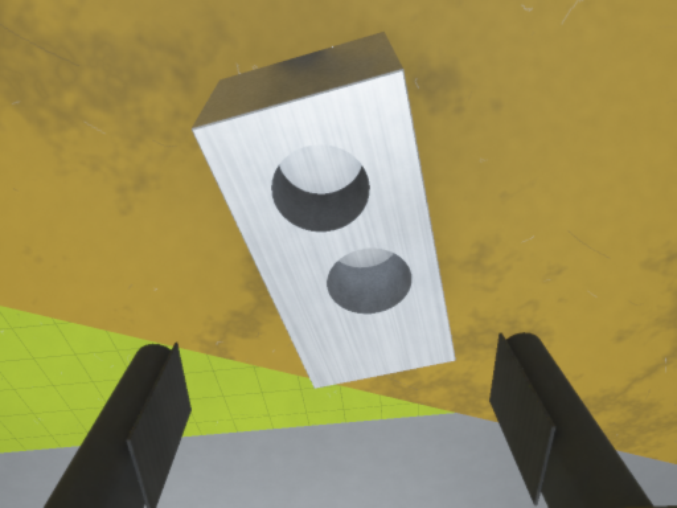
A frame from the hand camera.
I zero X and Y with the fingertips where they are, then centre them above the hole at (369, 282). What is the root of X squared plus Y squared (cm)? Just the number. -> 1.4
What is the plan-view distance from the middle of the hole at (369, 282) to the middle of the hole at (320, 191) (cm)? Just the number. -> 4.1
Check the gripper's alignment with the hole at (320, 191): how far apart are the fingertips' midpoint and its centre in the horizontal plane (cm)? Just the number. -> 3.0
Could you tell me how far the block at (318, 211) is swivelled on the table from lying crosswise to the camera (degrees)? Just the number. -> 75
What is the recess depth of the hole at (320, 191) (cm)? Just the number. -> 2.6
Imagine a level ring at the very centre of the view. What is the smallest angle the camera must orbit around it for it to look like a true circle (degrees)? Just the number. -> 36
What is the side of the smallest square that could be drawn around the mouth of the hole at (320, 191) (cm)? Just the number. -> 3.0
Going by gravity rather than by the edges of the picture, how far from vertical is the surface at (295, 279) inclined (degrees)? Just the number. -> 90
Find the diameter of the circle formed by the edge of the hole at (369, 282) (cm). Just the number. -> 3.0
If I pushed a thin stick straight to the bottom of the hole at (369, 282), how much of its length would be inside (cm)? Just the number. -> 2.8
